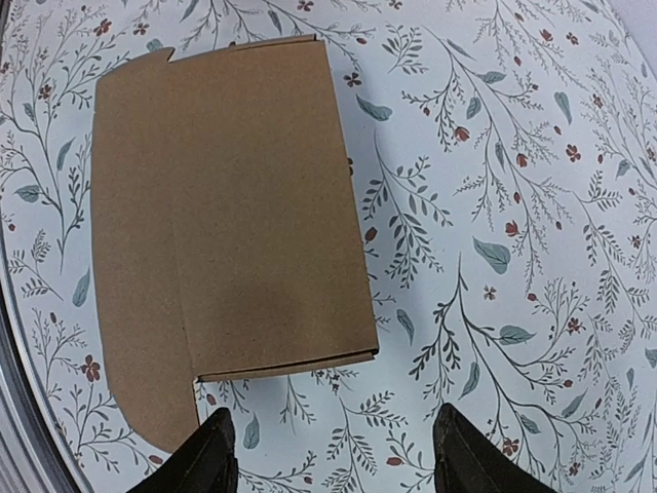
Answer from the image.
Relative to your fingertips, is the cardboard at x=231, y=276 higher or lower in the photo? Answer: The cardboard at x=231, y=276 is higher in the photo.
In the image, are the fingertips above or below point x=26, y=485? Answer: In the image, the fingertips are above point x=26, y=485.
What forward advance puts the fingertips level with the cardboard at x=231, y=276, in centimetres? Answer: Looks like 7.7 centimetres.
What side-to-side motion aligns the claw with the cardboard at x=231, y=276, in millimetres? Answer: 47 millimetres left, more or less.
